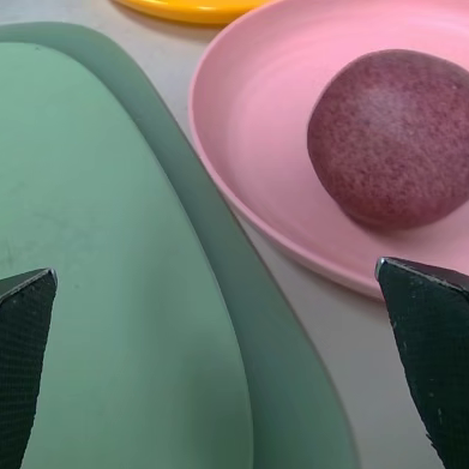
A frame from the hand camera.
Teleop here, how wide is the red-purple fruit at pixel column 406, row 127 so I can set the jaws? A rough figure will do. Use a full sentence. From the image, the width of the red-purple fruit at pixel column 406, row 127 is estimated at 6 cm.
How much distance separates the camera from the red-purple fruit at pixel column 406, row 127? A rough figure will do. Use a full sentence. The red-purple fruit at pixel column 406, row 127 has a depth from the camera of 15 cm.
